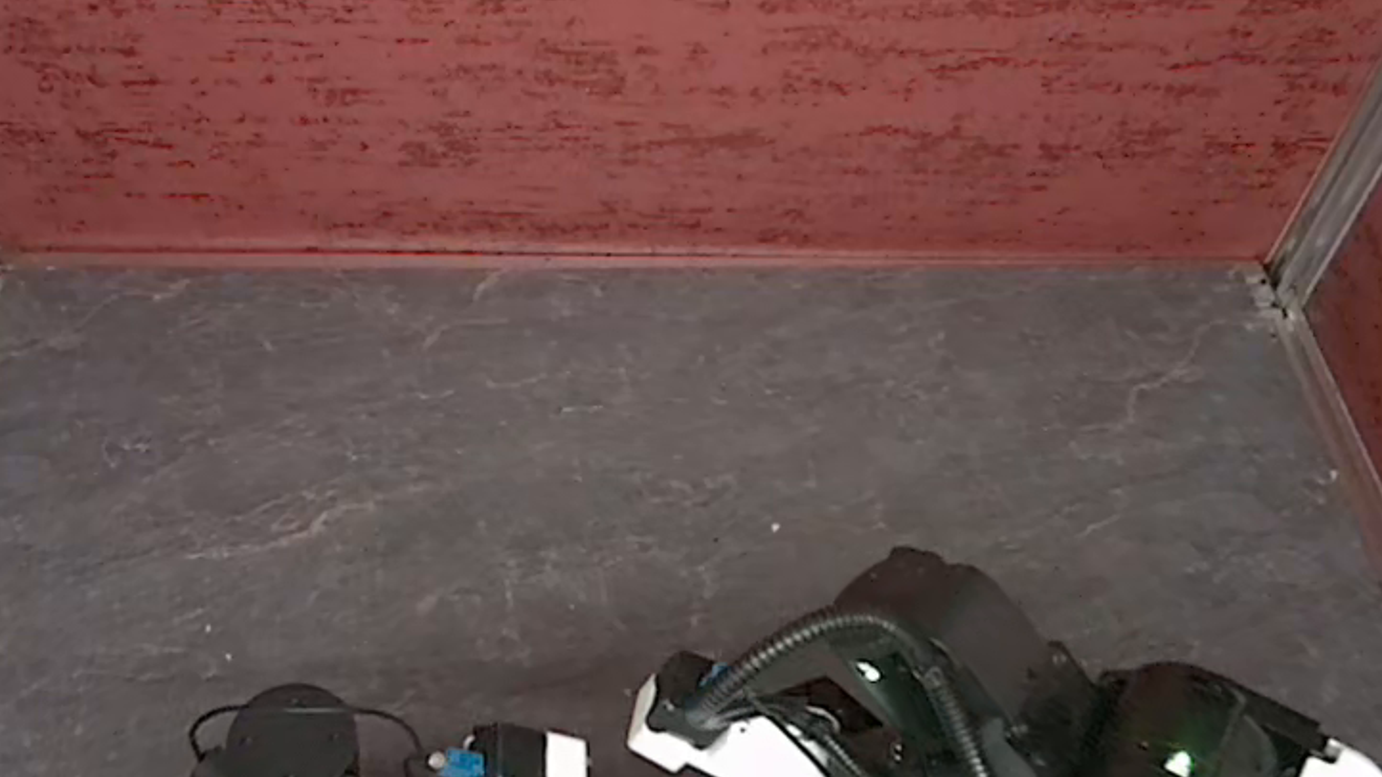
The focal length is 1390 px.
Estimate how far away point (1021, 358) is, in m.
1.180
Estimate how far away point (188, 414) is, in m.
1.127
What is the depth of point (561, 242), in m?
1.265
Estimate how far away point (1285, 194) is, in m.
1.218
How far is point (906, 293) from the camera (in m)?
1.231
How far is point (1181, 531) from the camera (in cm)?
106.8
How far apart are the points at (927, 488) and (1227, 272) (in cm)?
38.7
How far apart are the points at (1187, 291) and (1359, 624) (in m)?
0.339
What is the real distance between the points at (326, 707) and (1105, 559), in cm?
66.4
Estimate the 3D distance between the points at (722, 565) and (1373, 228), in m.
0.647
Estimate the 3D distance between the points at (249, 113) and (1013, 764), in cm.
85.1
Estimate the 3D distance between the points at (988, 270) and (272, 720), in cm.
85.5
